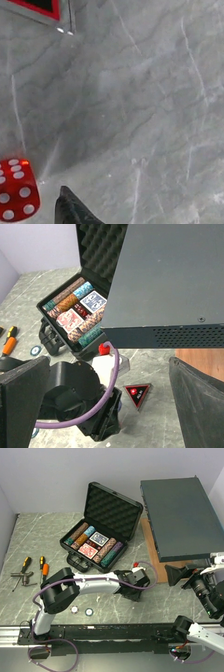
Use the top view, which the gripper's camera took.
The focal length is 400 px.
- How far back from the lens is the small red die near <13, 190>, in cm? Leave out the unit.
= 14
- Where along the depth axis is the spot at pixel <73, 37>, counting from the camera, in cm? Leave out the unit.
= 14
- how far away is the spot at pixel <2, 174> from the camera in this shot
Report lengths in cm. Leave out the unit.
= 14
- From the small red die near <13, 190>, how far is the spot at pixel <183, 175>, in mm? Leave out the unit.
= 83
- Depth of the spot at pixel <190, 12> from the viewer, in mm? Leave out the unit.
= 157
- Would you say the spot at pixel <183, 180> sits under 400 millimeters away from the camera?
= Yep
